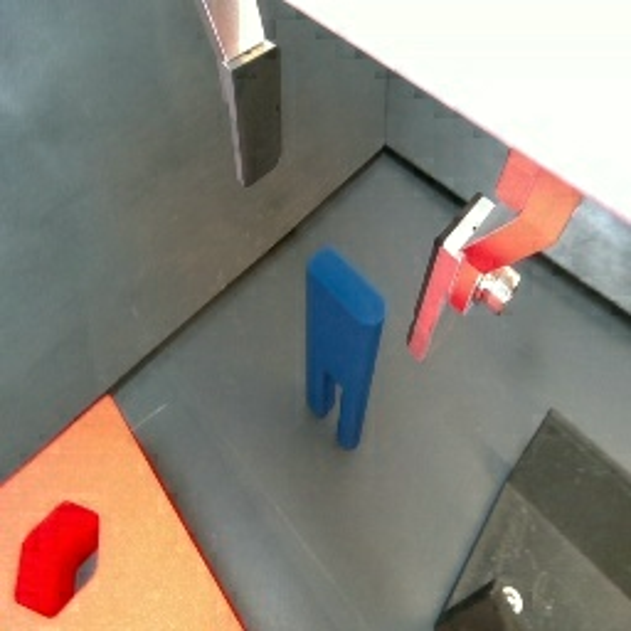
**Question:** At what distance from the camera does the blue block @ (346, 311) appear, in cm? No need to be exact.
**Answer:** 17 centimetres

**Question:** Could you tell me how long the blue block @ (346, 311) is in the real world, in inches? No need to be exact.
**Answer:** 4 inches

